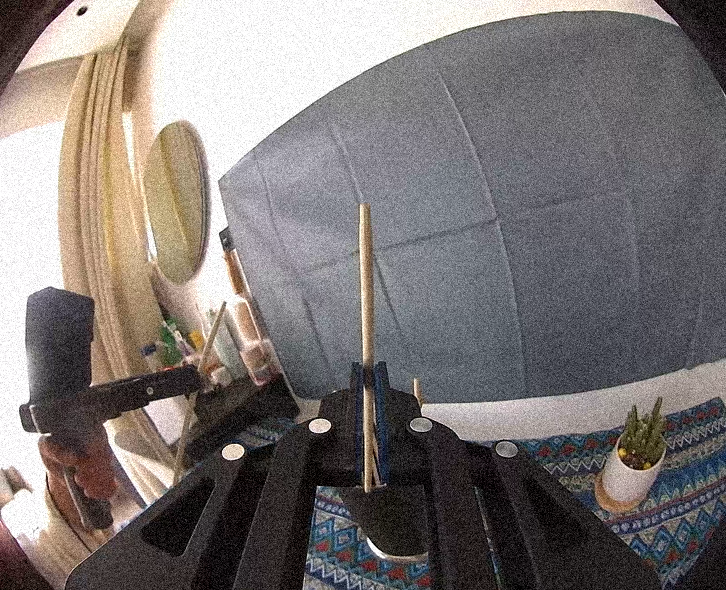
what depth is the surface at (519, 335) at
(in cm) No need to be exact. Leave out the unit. 37
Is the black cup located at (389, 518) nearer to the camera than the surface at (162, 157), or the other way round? black cup located at (389, 518)
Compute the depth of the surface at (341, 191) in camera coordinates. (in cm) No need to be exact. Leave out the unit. 45
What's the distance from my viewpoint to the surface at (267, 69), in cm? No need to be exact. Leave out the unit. 43
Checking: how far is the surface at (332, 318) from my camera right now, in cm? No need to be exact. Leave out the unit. 55
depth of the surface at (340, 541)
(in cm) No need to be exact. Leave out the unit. 26
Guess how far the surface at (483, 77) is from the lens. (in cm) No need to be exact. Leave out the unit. 27
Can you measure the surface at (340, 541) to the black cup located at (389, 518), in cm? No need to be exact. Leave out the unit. 15
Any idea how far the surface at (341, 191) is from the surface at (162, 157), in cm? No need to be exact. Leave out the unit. 80
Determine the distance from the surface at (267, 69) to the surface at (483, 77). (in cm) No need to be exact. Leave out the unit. 45
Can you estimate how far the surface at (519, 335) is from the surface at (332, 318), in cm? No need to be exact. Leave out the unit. 35
